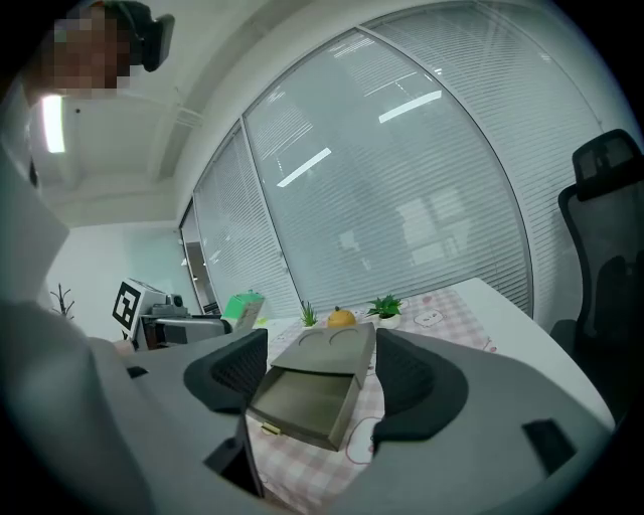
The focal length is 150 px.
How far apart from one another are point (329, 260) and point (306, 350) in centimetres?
42.8

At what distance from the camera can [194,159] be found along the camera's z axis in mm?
1293

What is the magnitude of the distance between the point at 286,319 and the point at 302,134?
105.5cm

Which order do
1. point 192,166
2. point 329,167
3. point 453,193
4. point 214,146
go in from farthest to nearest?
point 192,166
point 214,146
point 329,167
point 453,193

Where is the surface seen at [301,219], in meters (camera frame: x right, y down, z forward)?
(-0.103, -0.177, 0.764)

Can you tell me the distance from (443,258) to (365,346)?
0.46m

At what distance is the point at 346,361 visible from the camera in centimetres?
27.2

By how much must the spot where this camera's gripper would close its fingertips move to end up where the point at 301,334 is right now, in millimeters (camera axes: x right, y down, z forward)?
(-61, 220, 372)

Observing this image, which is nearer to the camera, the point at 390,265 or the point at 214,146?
the point at 390,265

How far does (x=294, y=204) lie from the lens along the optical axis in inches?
30.44

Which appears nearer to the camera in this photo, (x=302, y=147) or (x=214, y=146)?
(x=302, y=147)

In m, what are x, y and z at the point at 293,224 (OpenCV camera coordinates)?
(-0.150, -0.157, 0.791)

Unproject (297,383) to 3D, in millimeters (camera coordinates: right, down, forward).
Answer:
(-57, 308, 294)

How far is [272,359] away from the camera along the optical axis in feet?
1.46

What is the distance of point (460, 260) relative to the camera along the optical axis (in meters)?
0.46

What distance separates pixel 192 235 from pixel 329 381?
2500 millimetres

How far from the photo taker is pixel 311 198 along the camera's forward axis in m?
0.72

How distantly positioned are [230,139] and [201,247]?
1.14 metres

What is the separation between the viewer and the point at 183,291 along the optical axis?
1.72 metres

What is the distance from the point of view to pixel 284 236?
0.83 meters

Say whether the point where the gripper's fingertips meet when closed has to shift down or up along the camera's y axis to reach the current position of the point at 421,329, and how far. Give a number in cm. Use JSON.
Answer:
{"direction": "down", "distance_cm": 14.3}

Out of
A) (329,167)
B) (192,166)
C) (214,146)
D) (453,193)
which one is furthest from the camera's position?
(192,166)

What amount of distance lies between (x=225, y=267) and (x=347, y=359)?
1256mm

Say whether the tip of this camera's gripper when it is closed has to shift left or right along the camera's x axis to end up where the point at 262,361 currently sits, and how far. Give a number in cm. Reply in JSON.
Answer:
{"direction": "left", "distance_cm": 2.8}

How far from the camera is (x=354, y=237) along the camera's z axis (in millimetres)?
649

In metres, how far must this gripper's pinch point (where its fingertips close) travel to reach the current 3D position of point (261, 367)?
0.05
